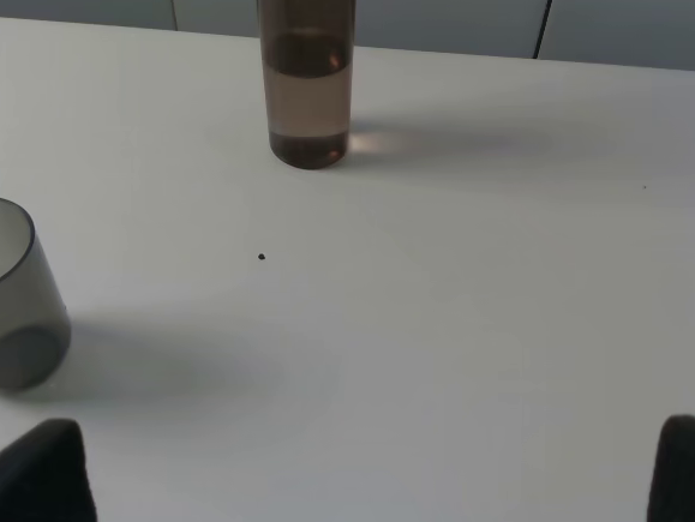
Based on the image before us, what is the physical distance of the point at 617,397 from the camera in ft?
1.345

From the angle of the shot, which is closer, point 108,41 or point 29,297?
point 29,297

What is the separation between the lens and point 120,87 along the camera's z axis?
613 millimetres

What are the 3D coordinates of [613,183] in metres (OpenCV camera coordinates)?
(0.200, -0.059, 0.549)

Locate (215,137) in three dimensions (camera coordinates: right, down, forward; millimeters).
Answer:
(-104, -98, 571)

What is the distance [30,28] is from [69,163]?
0.677ft

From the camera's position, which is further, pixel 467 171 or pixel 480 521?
pixel 467 171

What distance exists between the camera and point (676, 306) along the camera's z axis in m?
0.464

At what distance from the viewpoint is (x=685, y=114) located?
0.614m

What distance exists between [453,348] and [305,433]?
10.4 cm

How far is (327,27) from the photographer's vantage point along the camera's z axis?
473 mm

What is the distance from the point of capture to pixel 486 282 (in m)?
0.470

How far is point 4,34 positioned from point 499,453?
1.863 feet

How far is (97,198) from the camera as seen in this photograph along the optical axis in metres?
0.514

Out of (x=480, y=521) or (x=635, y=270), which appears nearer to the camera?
(x=480, y=521)

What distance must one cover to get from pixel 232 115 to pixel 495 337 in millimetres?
291

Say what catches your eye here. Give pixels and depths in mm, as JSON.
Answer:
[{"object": "grey cup", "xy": [3, 294], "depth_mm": 330}]

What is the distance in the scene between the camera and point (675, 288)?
0.475m
